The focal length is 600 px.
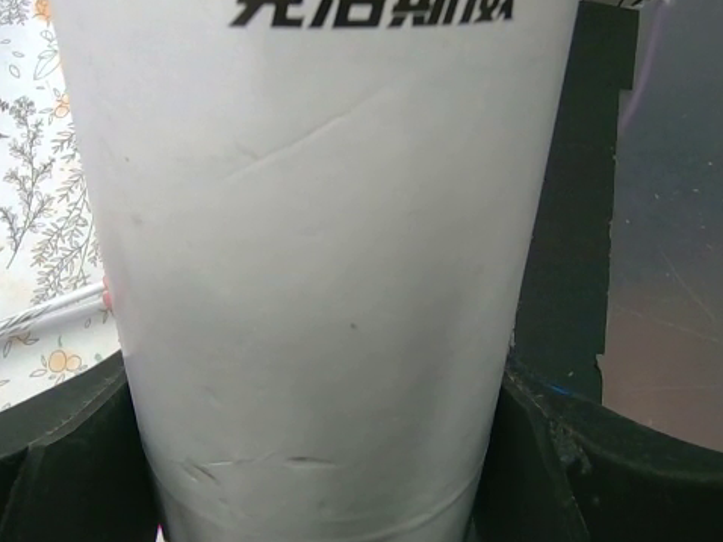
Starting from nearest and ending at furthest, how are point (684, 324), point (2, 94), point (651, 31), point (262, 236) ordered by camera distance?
point (262, 236) → point (684, 324) → point (2, 94) → point (651, 31)

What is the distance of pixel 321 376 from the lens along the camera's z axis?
0.229 feet

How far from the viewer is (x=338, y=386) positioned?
0.071 metres

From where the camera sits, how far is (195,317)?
68 millimetres

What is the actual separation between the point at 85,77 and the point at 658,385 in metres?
0.367

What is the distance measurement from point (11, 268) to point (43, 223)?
3.4 cm

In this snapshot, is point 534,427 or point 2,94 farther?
point 2,94

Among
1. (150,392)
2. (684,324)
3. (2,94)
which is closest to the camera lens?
(150,392)

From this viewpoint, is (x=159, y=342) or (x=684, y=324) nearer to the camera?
(x=159, y=342)

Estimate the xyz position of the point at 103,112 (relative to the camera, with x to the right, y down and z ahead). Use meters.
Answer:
(-0.027, -0.017, 0.061)

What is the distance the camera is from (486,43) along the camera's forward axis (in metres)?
0.055

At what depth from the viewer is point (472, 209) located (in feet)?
0.214

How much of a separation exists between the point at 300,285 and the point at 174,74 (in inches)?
0.95

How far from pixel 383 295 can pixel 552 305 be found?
0.319 m

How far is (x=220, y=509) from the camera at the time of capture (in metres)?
0.085

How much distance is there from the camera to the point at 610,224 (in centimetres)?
37.8

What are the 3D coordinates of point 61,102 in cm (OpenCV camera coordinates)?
(-20.5, -11.5, 39.0)

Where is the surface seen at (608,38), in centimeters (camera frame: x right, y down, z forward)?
(16.8, -15.8, 41.2)

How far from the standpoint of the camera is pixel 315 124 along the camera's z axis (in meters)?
0.054

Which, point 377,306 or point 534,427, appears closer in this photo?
point 377,306

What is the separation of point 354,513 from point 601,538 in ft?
0.104

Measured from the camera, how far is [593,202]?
1.250ft

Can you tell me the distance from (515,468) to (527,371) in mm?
19
